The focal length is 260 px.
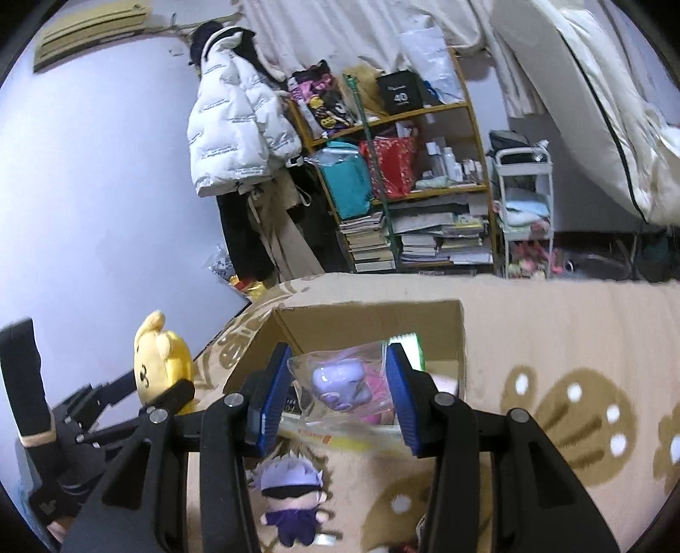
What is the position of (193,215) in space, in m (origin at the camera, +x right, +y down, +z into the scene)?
(-0.740, -0.338, 1.160)

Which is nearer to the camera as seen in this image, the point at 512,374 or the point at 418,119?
the point at 512,374

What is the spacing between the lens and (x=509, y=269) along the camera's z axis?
885mm

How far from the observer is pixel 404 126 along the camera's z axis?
0.852 meters

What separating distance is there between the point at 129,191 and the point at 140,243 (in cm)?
26.4

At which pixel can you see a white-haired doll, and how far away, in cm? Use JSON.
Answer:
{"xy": [293, 489], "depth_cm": 20.3}

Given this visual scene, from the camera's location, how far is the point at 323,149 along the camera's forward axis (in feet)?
3.318

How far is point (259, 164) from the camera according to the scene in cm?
84.7

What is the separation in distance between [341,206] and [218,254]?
67.9cm

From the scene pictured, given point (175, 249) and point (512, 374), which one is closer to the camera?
point (512, 374)

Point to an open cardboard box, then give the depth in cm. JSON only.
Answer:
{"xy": [366, 315], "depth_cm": 31.0}

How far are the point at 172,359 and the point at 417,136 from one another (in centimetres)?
108.7

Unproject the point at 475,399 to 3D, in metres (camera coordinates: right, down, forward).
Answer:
(0.164, 0.140, 0.261)

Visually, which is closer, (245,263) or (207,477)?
(207,477)

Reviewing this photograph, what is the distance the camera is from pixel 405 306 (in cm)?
28.4

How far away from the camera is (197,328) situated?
1.206 meters

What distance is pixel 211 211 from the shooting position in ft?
4.055

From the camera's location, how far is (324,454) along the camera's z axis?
10.69 inches

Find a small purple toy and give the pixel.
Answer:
[340, 383]

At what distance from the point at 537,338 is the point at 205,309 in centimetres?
136.7
